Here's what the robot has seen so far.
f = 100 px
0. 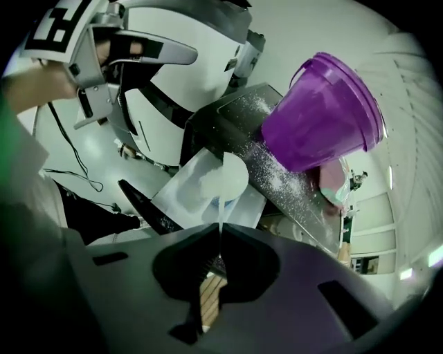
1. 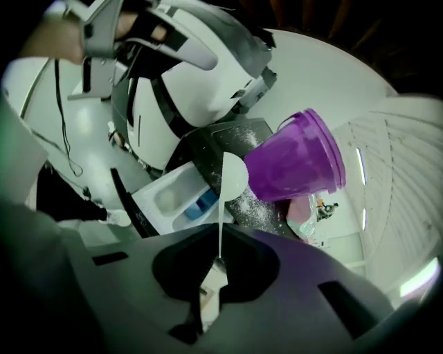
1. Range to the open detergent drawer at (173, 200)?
16.2 cm
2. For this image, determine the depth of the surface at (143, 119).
37.4 cm
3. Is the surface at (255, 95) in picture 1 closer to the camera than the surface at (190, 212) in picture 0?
no
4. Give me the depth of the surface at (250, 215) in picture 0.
17.0 cm
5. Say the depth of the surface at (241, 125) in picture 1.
29.5 cm
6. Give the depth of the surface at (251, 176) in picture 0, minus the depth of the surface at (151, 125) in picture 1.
-25.0 cm
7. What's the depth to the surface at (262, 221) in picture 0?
19.5 cm
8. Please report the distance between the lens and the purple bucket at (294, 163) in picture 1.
13.8 cm
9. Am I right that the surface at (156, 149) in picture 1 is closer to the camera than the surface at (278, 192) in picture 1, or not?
no
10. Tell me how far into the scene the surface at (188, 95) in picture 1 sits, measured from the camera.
29.1 cm
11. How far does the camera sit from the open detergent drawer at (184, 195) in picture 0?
14.4 cm
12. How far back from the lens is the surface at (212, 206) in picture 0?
15.6 cm
